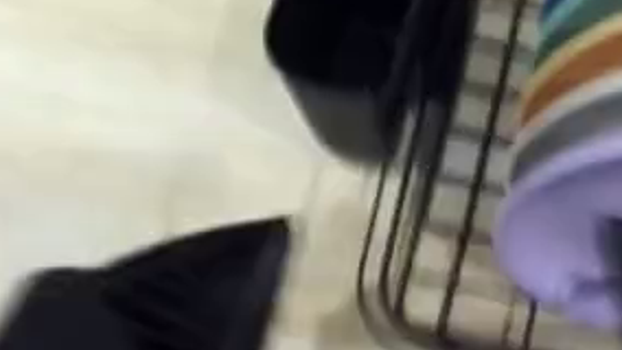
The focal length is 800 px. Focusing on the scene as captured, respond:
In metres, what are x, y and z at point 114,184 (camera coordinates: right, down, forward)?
(-0.098, 0.005, 0.431)

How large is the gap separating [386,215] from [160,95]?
0.447 ft

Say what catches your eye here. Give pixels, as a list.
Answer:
- black wire rack (430, 250)

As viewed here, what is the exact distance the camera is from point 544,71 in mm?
316

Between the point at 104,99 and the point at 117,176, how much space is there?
0.142ft

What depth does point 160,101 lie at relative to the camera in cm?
44.2

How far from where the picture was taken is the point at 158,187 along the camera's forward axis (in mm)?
429

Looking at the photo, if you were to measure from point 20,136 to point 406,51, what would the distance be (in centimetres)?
22.9

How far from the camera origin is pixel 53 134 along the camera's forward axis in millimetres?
441

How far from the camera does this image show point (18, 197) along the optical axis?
0.433 metres

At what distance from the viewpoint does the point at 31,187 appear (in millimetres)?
434

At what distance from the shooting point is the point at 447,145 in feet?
1.371

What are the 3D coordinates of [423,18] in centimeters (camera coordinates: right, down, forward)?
(4.7, -6.5, 32.8)

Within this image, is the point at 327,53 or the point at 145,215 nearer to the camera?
the point at 327,53

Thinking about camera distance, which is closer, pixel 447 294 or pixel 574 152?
pixel 574 152

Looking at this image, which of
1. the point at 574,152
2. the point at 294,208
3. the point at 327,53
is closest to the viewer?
the point at 574,152

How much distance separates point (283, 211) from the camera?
1.379 ft

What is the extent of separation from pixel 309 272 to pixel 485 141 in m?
0.114
